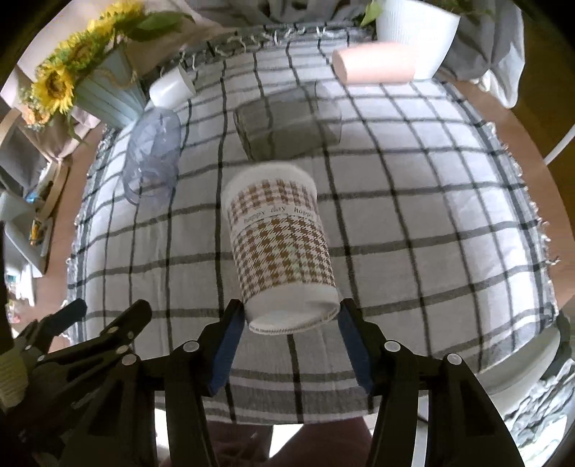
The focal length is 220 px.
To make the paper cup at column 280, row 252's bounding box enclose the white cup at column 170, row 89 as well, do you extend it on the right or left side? Left.
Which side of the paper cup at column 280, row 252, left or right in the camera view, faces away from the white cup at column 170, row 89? Right.
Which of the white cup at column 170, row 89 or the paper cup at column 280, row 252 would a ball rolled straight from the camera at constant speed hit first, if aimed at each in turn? The paper cup.
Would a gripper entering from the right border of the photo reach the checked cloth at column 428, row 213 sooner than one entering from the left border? Yes.
